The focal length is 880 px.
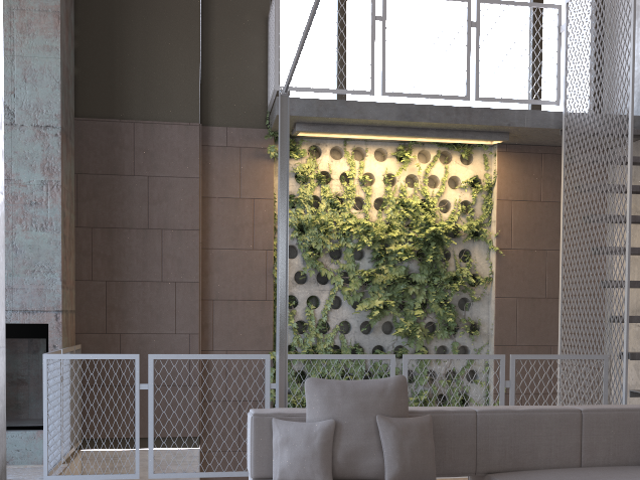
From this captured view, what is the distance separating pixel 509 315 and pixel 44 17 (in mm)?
5181

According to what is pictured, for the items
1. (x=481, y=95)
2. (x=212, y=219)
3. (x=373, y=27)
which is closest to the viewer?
(x=373, y=27)

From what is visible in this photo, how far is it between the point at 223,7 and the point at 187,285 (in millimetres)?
2738

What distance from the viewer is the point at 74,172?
28.1ft

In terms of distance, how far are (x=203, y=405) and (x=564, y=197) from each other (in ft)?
13.1

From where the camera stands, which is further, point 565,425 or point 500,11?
point 500,11

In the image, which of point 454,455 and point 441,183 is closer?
point 454,455

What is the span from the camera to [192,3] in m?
8.85

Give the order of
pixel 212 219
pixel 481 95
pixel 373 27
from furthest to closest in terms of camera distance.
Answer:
pixel 481 95 → pixel 212 219 → pixel 373 27

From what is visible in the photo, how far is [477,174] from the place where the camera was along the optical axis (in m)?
9.35

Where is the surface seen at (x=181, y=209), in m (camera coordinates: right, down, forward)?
(-1.33, -0.28, 8.67)

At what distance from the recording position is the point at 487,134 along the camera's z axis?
28.4ft

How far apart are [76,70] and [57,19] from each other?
33.1 inches

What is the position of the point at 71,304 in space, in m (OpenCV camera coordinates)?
(-2.29, 0.60, 8.26)

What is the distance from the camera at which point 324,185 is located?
9117 mm

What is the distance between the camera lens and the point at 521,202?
9201mm

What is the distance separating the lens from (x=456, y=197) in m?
9.30

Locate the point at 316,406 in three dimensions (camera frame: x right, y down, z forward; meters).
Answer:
(-0.02, 0.86, 4.54)

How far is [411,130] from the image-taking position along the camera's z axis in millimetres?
8542

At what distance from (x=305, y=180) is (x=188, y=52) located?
164cm

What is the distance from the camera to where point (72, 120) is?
27.9 feet

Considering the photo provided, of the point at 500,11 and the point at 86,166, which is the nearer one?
the point at 86,166

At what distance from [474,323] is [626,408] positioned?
4.42 metres
